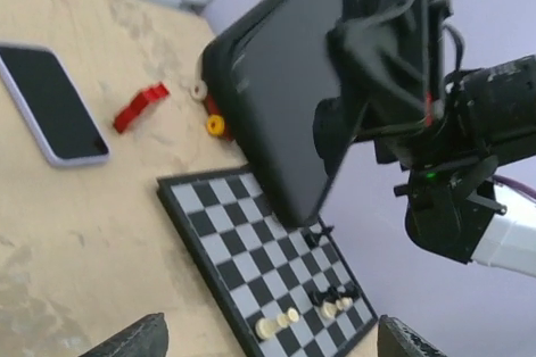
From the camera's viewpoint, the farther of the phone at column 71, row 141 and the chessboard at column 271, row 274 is the chessboard.
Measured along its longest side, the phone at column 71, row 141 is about 15.5 centimeters.
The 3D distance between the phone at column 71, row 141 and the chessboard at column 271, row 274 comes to 29.1 centimeters.
